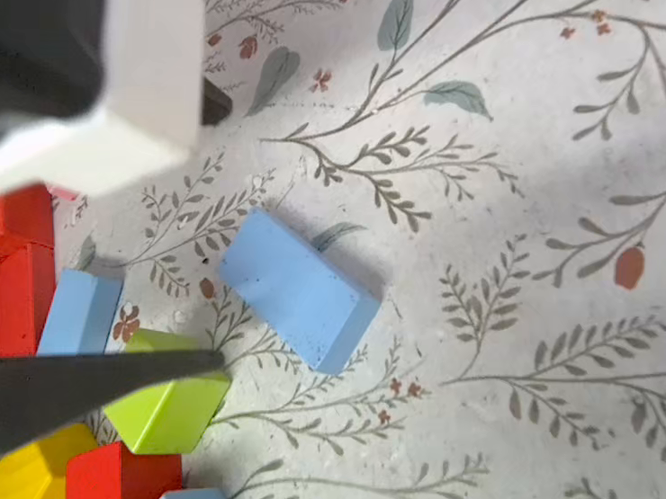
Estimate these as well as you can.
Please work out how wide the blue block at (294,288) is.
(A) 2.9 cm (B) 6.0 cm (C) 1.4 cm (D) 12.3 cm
(A)
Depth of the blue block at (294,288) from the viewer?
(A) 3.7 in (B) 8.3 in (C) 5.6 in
(B)
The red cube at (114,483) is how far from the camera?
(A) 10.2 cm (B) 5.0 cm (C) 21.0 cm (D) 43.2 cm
(C)
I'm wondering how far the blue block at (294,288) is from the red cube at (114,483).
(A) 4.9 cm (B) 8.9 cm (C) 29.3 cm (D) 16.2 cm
(B)
